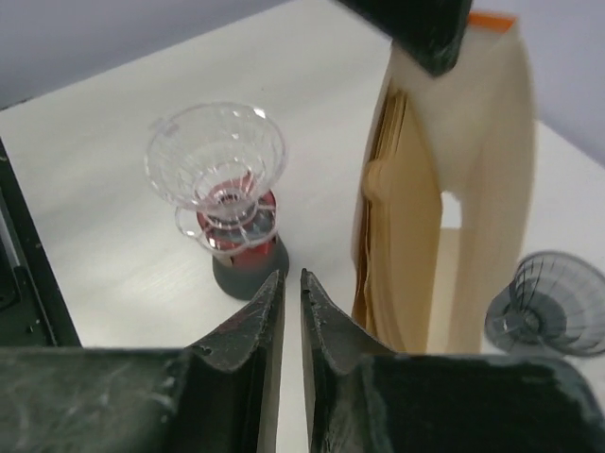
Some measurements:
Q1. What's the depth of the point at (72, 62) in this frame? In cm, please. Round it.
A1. I'd say 65 cm.

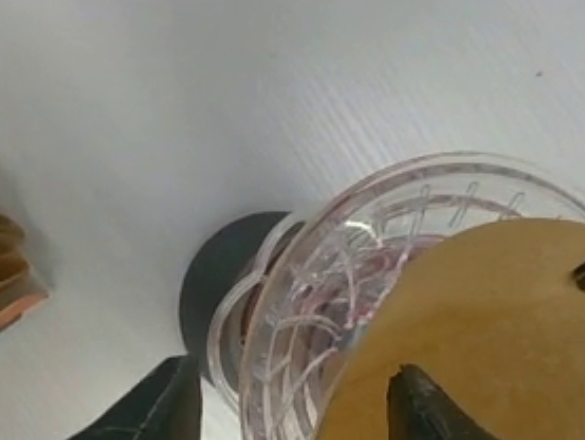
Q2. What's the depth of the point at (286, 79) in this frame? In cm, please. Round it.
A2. I'd say 39 cm.

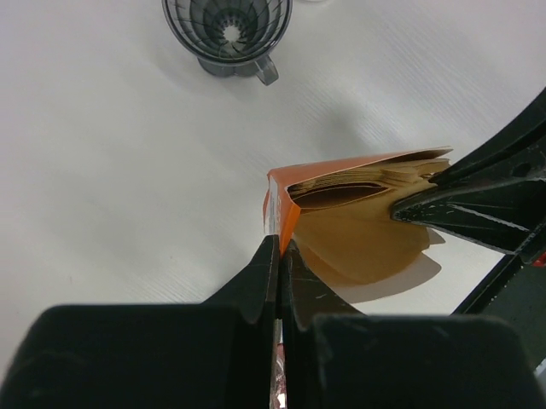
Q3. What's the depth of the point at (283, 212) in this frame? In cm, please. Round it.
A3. I'd say 13 cm.

